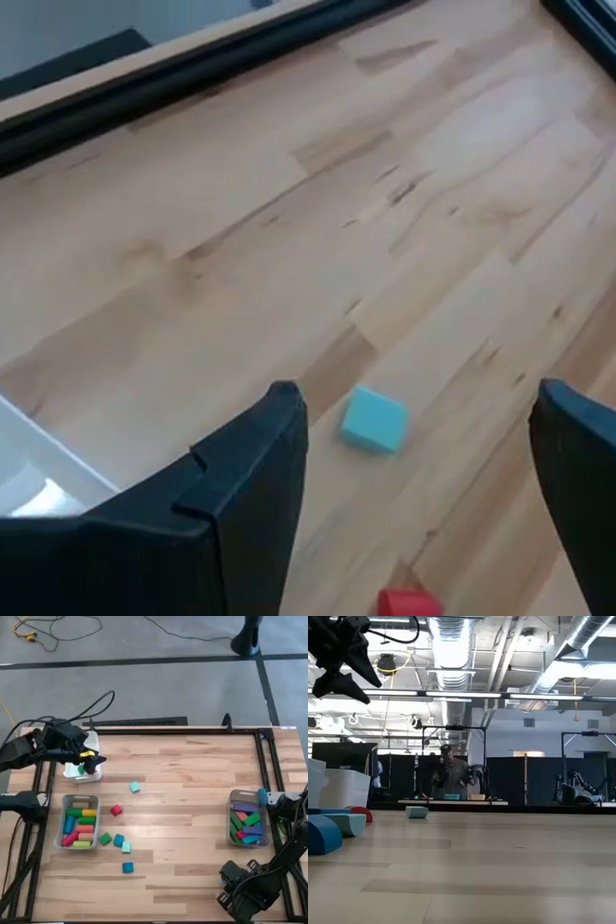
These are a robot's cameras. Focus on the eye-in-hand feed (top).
### How would you describe where the teal cube at (374,419) is, relative to the fingers, on all three gripper axes? (Unit: metres) A rough figure will do. Return JSON. Use signs: + is right and up and forward.
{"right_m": -0.01, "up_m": -0.12, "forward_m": 0.19}

